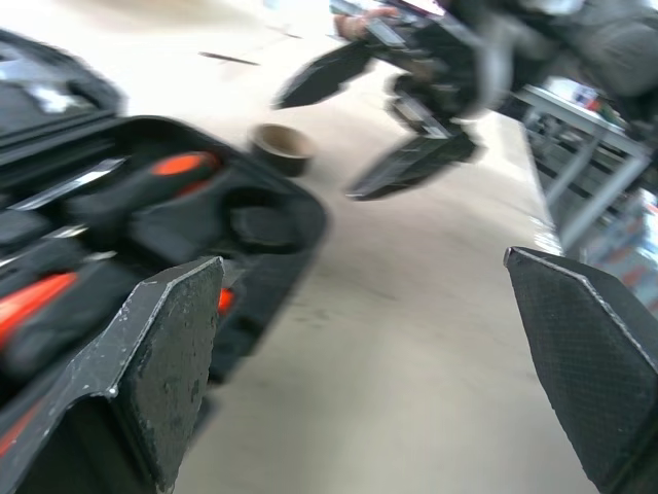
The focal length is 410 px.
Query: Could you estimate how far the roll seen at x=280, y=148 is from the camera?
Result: 31.8 cm.
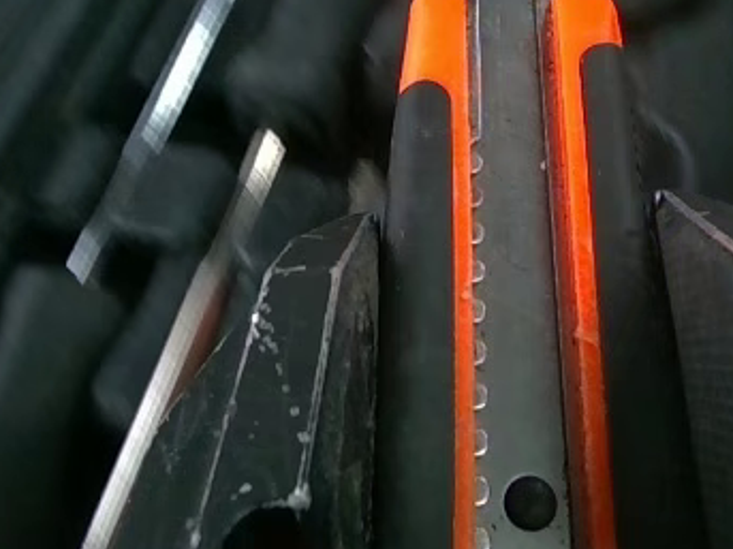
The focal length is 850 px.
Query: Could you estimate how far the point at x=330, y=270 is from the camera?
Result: 7.7 cm.
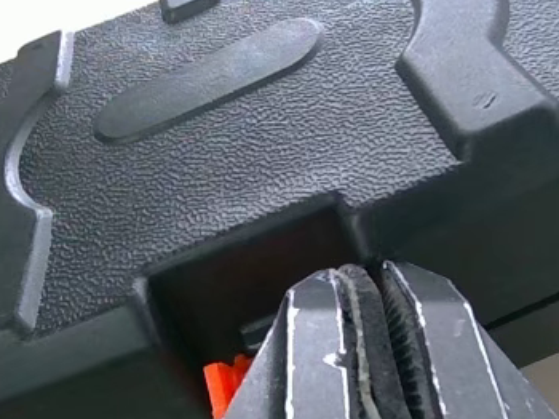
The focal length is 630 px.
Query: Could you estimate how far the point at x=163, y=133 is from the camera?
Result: 13.8 cm.
